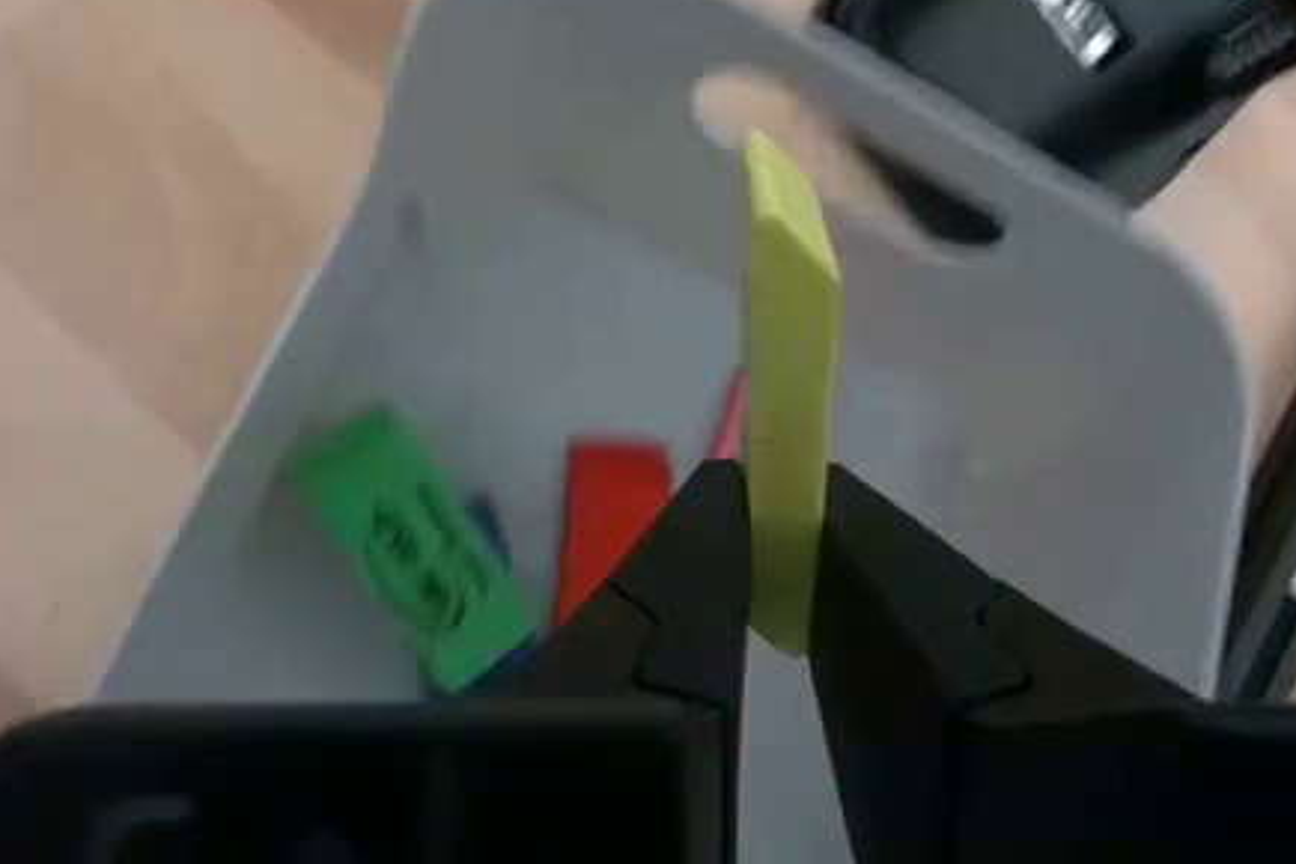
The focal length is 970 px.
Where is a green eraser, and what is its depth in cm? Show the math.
Pixel: (367, 475)
Opposite edges: (365, 579), (465, 509)
Apparent size = √((465 - 365)² + (579 - 509)²) = 122 px
Real size ≈ 2.0 cm
Depth = focal length × real size / apparent size = 970 × 2.0 / 122 = 15.9 cm
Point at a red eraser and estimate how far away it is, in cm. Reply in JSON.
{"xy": [615, 466], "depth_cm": 19.1}
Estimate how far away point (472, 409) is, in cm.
18.9
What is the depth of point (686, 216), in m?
0.20
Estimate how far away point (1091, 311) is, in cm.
16.3
